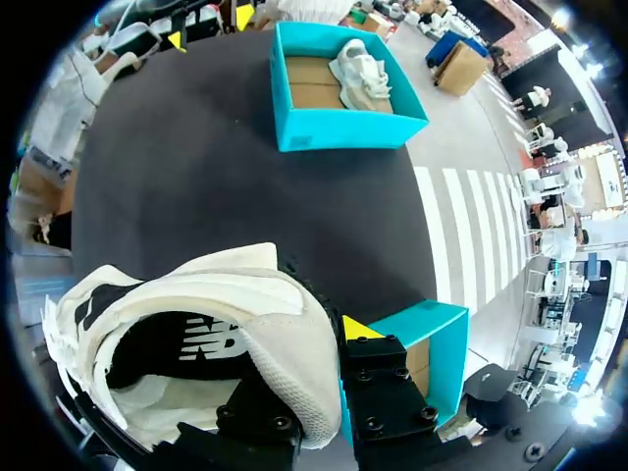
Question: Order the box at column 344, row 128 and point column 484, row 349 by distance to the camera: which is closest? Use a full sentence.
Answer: The nearer to the camera, of the box at column 344, row 128 and point column 484, row 349, is the box at column 344, row 128.

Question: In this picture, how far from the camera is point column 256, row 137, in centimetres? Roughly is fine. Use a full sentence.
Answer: Point column 256, row 137 has a depth from the camera of 39 cm.

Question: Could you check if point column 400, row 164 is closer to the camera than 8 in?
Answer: Nope.

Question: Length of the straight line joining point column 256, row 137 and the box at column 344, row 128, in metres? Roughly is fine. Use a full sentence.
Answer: The straight-line distance between point column 256, row 137 and the box at column 344, row 128 is 0.19 m.

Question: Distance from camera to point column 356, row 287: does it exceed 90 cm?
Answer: Nope.

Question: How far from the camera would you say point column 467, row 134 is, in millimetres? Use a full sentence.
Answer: In camera coordinates, point column 467, row 134 has a depth of 1809 mm.

